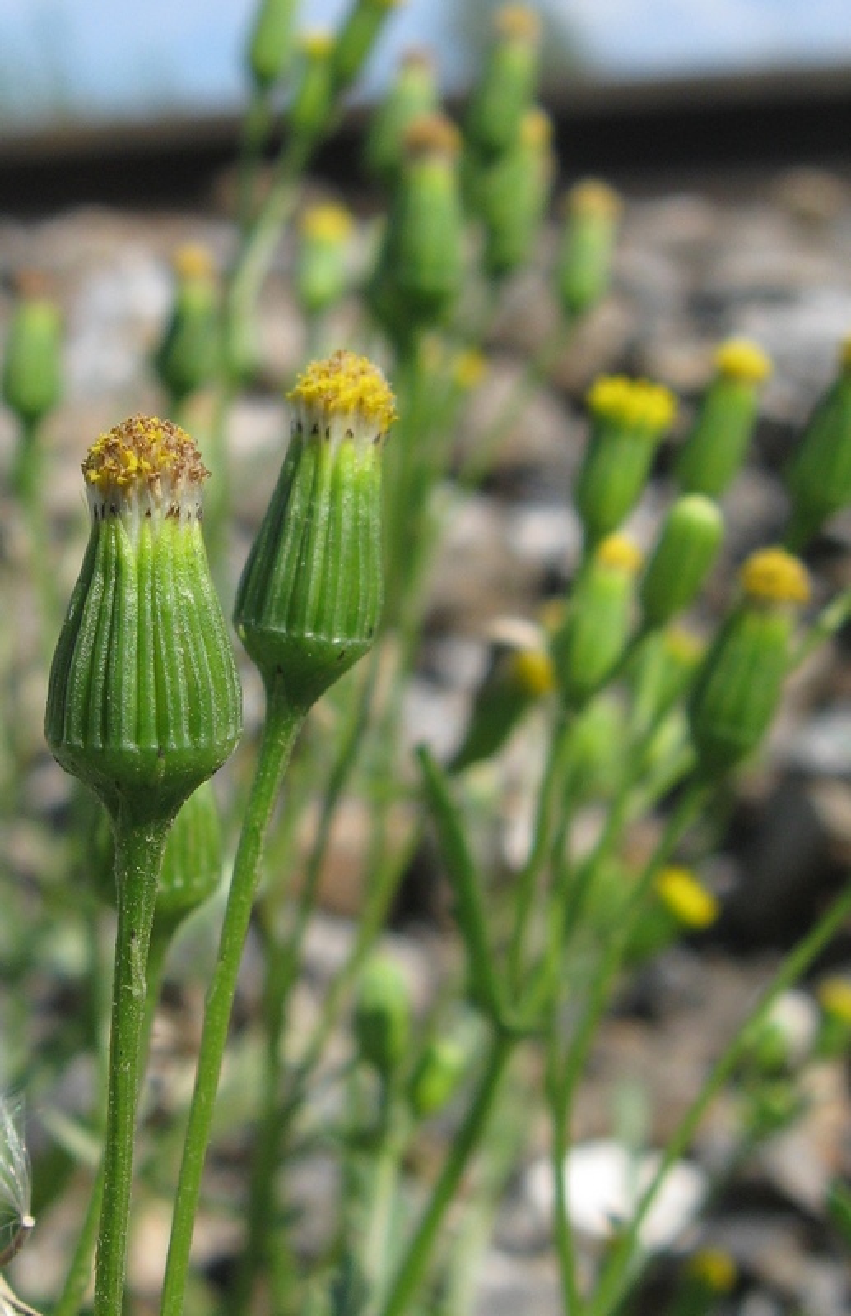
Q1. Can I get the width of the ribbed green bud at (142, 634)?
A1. 0.5 cm

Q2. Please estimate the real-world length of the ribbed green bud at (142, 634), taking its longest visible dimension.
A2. 1.3 cm

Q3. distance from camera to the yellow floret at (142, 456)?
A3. 7.4 cm

